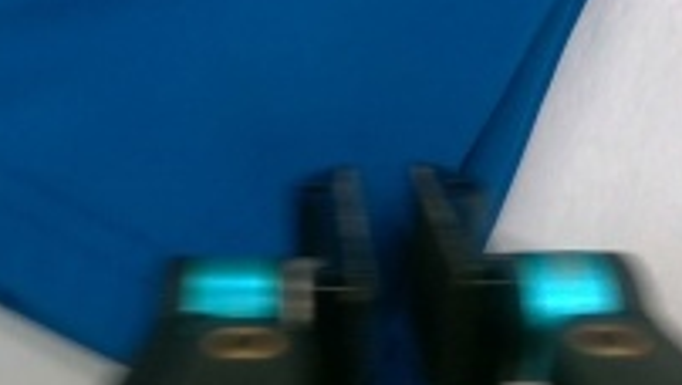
### How much farther from the viewer is the spot at pixel x=15, y=82 than the spot at pixel x=582, y=315?
8.4 cm

### Tell me how far into the scene the spot at pixel x=541, y=329 sits, measured from the camera.
7.7 cm

### For this image, determine the depth of the spot at pixel x=609, y=38.
14.3 cm

### Let me know whether the spot at pixel x=5, y=15 is farther from the camera than 30 cm.
nope

### Can you tell how far the spot at pixel x=423, y=59 is from the camera?
13.6 cm

### What's the camera's distance to the spot at pixel x=42, y=96?
15.6 cm

### How distant is the spot at pixel x=42, y=96 from the spot at pixel x=15, y=82?
0.9 cm

